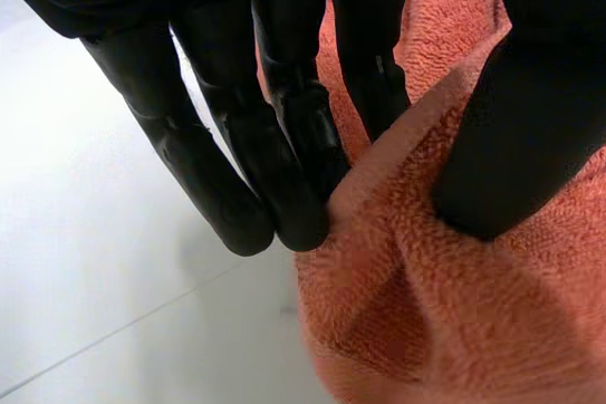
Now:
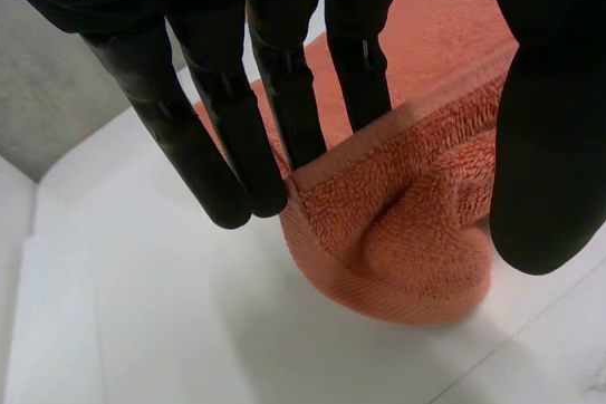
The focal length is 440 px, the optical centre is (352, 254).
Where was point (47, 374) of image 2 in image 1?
out of view
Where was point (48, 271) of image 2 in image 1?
out of view
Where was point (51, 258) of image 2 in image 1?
out of view
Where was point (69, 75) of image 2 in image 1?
out of view
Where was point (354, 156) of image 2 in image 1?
moved
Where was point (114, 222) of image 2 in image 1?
out of view
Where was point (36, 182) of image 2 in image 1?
out of view
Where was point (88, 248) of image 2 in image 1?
out of view
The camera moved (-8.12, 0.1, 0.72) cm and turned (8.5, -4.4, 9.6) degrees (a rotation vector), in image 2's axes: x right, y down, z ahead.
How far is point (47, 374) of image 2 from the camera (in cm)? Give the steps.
Match in image 1: out of view, so can't triangulate
Estimated depth ≈ 27.5 cm
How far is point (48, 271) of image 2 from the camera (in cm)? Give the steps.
Match in image 1: out of view, so can't triangulate
Estimated depth ≈ 36.5 cm
